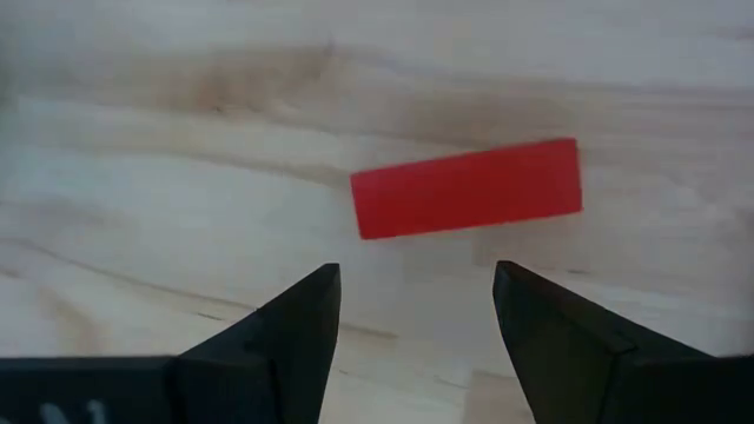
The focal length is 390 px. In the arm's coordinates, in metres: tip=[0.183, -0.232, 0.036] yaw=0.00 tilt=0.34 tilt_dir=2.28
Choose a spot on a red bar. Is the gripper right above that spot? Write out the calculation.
Red bar: pixel (468, 187)
Going straight down, the gripper lands at: (434, 244)
Gap right in the picture: about 0.013 m
Gap up in the picture: about 0.024 m
Picture right, in the arm's axes = (cos(yaw), sin(yaw)) = (cos(0.00), sin(0.00)) = (1.000, 0.000)
Picture up, in the arm's axes = (-sin(yaw), cos(yaw)) = (0.000, 1.000)
Move = gap right * picture right + gap up * picture up = 0.013 * (1.000, 0.000) + 0.024 * (0.000, 1.000) = (0.013, 0.024) m
Goal = tip + move = (0.183, -0.232) + (0.013, 0.024) = (0.196, -0.208) m
Length of the move = sqrt(0.013^2 + 0.024^2) = 0.027 m
Lined up (within 0.02 m)? 0.027 >= 0.02, so no
